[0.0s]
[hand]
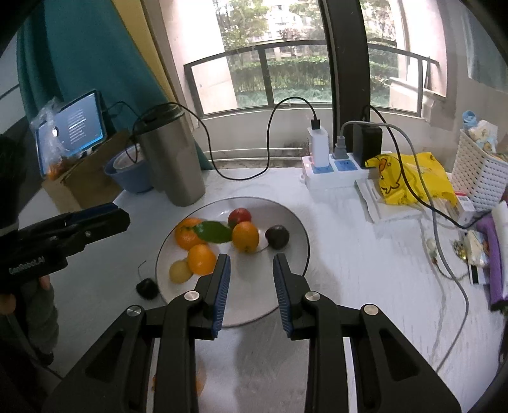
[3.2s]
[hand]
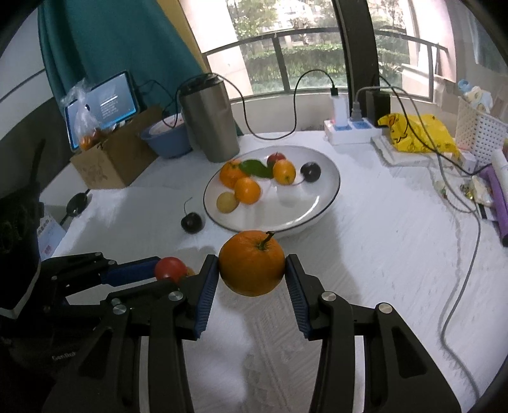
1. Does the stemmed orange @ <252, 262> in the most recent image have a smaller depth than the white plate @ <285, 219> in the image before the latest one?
yep
